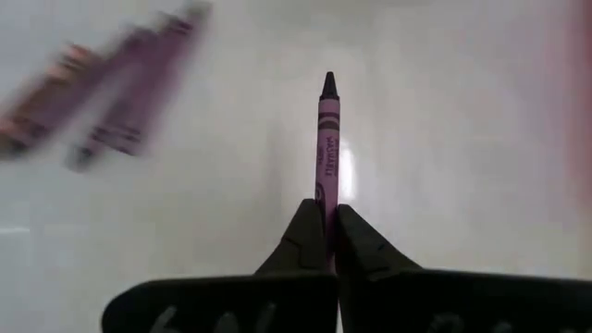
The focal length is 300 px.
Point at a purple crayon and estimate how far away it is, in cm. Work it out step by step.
Pixel: (48, 118)
Edges: (11, 148), (152, 32)
Apparent span = sqrt((152 - 11)^2 + (148 - 32)^2) = 183 px
True span ≈ 10.5 cm
Depth = focal length * true span / apparent span = 300 * 10.5 / 183 = 17.2 cm
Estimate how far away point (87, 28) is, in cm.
18.8
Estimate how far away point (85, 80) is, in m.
0.180
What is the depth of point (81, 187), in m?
0.168
